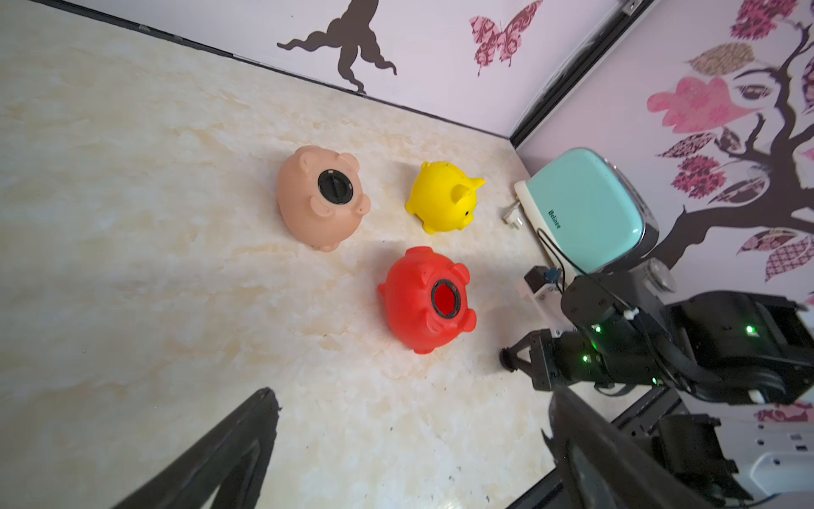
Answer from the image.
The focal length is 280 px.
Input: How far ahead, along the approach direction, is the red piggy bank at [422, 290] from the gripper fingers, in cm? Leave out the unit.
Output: 20
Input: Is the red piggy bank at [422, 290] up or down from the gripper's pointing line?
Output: down
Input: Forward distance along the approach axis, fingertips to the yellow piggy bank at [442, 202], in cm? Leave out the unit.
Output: 37
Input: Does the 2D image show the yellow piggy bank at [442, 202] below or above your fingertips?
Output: above
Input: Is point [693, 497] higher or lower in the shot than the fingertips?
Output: lower
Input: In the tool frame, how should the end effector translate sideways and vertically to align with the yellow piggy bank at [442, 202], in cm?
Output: right: 5; down: 6
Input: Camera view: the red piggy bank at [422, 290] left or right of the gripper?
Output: right
